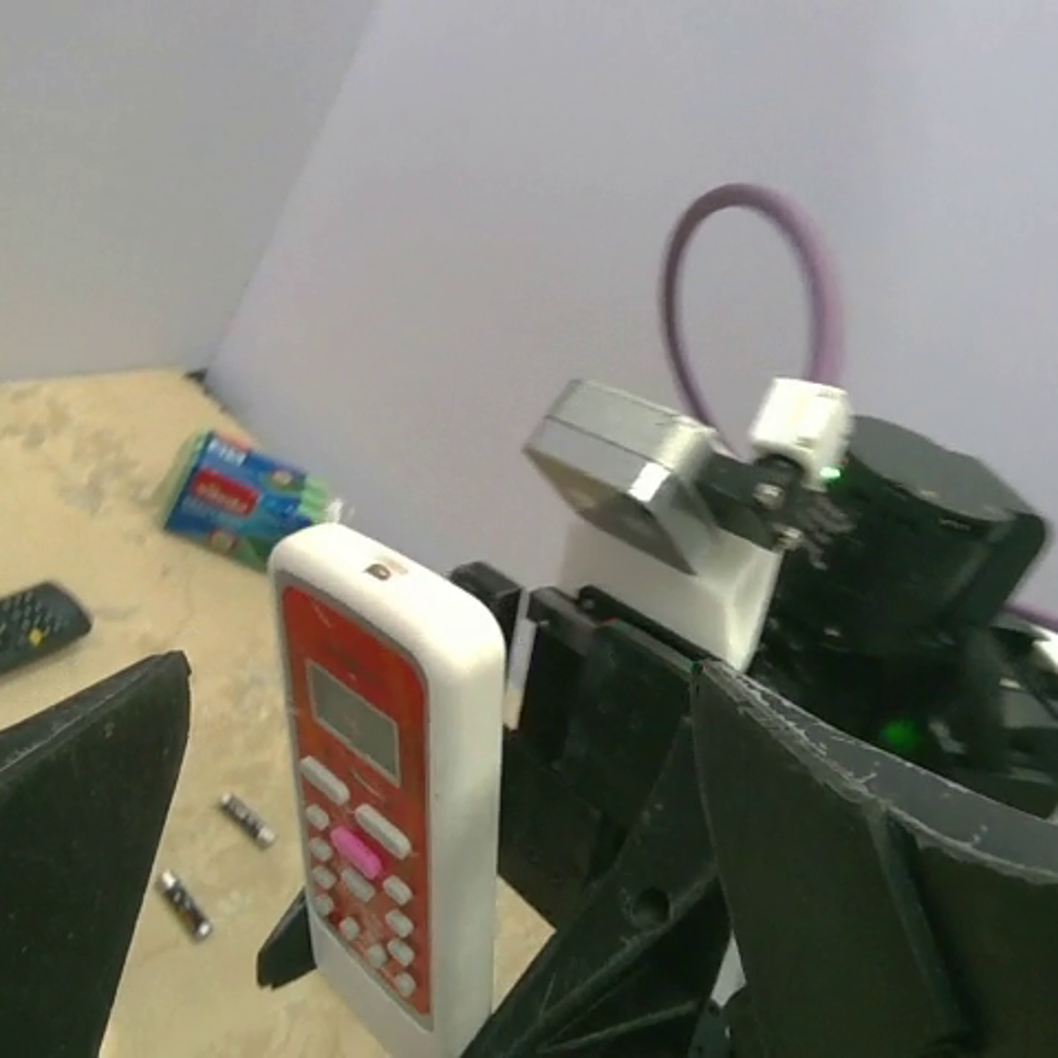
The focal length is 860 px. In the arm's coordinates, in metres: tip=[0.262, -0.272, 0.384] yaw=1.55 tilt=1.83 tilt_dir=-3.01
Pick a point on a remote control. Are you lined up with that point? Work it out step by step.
Remote control: at (393, 655)
Going straight down, the gripper lands at: (436, 677)
Gap right in the picture: about -0.009 m
Gap up in the picture: about -0.001 m
Picture right, in the arm's axes = (cos(yaw), sin(yaw)) = (cos(1.55), sin(1.55)) = (0.021, 1.000)
Picture up, in the arm's axes = (-sin(yaw), cos(yaw)) = (-1.000, 0.021)
Move = gap right * picture right + gap up * picture up = -0.009 * (0.021, 1.000) + (-0.001) * (-1.000, 0.021) = (0.001, -0.009) m
New position = tip + move = (0.262, -0.272) + (0.001, -0.009) = (0.263, -0.281) m
Distance to move = sqrt(0.001^2 + (-0.009)^2) = 0.009 m
Lined up (within 0.02 m)? 0.009 < 0.02, so yes
